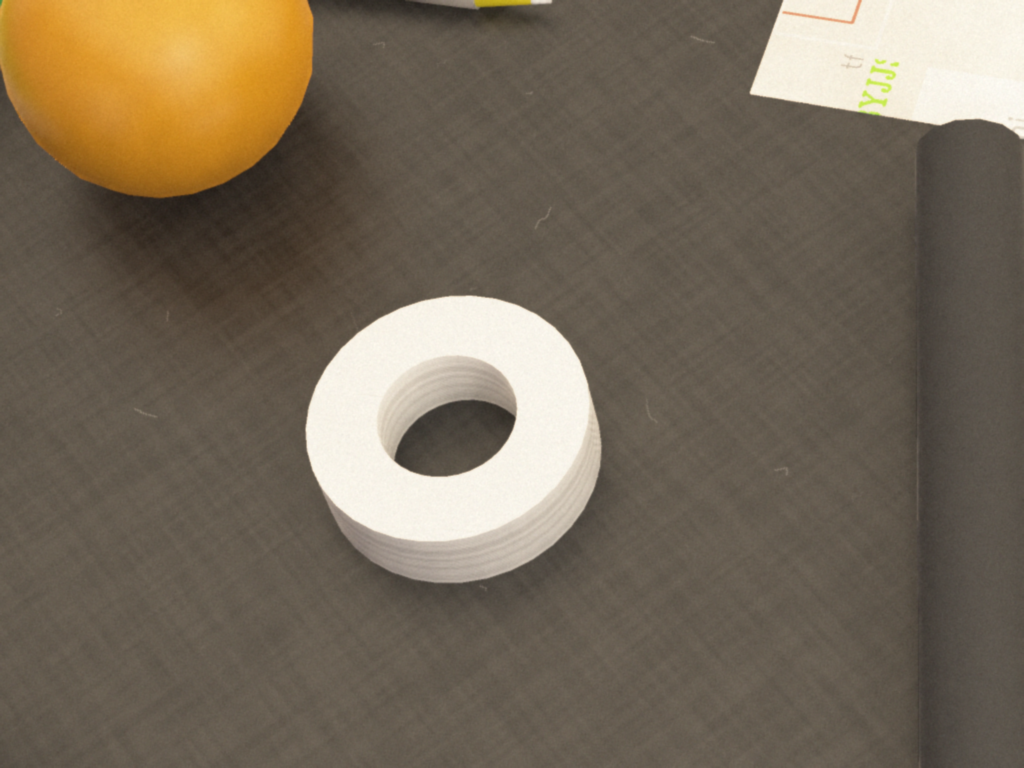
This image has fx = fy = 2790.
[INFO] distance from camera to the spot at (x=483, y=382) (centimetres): 64
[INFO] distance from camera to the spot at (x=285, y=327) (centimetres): 67
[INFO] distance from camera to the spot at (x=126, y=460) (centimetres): 65
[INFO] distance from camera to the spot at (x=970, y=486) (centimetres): 58
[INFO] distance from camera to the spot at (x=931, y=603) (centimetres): 57
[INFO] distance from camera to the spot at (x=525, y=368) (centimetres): 62
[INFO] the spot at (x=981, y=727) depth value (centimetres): 55
